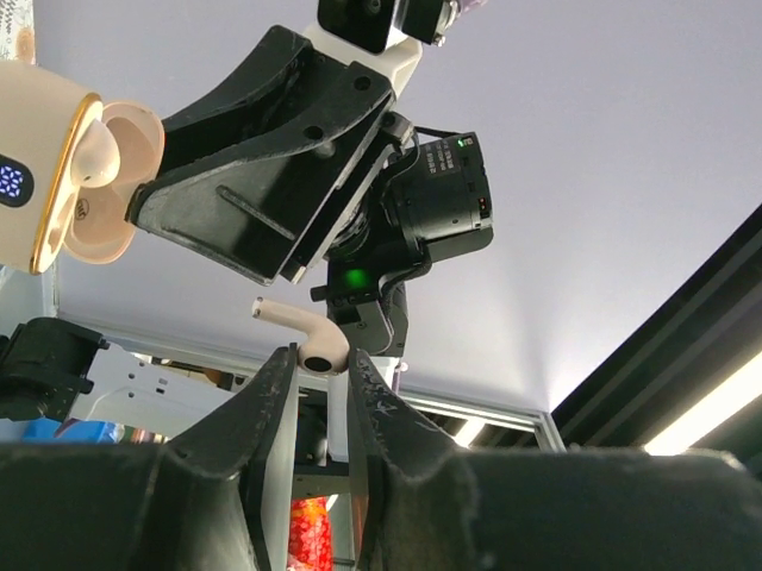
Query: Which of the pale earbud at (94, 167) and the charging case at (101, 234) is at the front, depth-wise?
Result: the pale earbud
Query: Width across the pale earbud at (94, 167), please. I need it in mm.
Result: 12 millimetres
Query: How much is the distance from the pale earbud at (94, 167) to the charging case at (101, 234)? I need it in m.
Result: 0.035 metres
